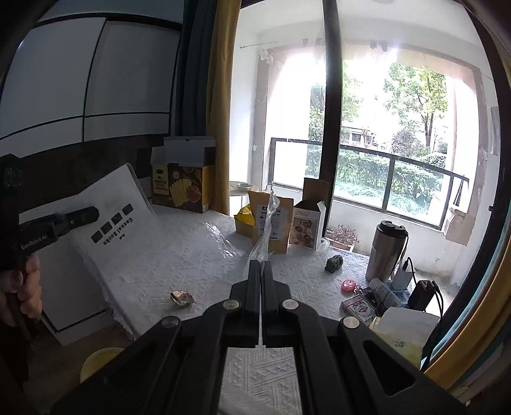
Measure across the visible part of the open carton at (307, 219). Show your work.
True size ~ 22.5 cm
Opposite edges: (303, 246), (314, 179)
Apparent size = sqrt((314 - 303)**2 + (246 - 179)**2) = 68 px
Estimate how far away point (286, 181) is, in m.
2.537
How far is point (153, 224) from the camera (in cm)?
25.2
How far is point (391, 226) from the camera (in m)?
0.398
